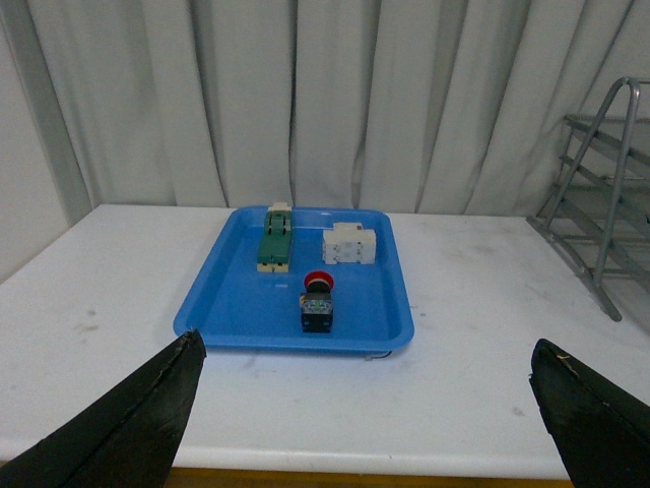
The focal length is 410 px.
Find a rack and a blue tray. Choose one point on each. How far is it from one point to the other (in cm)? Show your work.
Rack: pixel (624, 151), depth ≈ 48.4 cm
Blue tray: pixel (240, 307), depth ≈ 51.6 cm
Offset in the image plane ≈ 50.6 cm
Depth offset = 51.6 - 48.4 = 3.2 cm
Distance = √(offset in the image plane² + depth offset²) = √(50.6² + 3.2²) = 50.7 cm
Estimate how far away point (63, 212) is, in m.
0.679
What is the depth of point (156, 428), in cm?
7.8
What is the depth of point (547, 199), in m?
0.715
